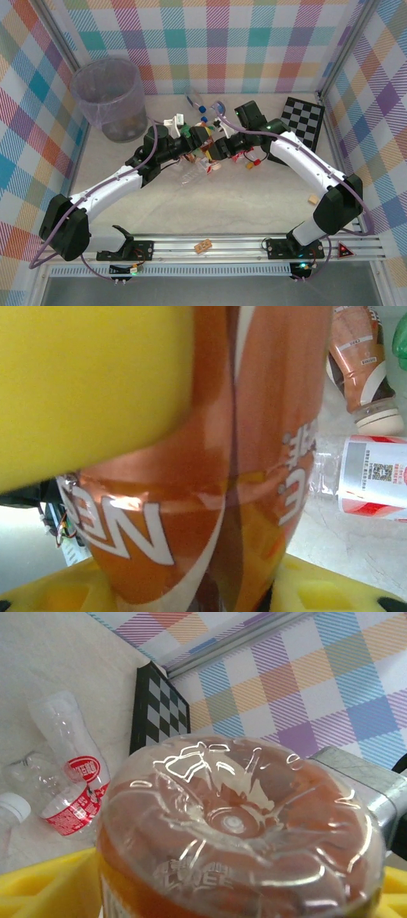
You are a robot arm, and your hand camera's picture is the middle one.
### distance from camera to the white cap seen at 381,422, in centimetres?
Around 25.1 centimetres.

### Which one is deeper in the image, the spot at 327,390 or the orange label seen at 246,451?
My answer is the spot at 327,390.

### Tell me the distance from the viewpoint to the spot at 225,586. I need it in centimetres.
Somewhere near 6.1 centimetres.

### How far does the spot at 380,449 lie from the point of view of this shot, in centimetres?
22.2 centimetres from the camera.

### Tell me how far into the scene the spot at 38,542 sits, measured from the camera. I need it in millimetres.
Somewhere near 547 millimetres.

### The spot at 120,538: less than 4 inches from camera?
yep

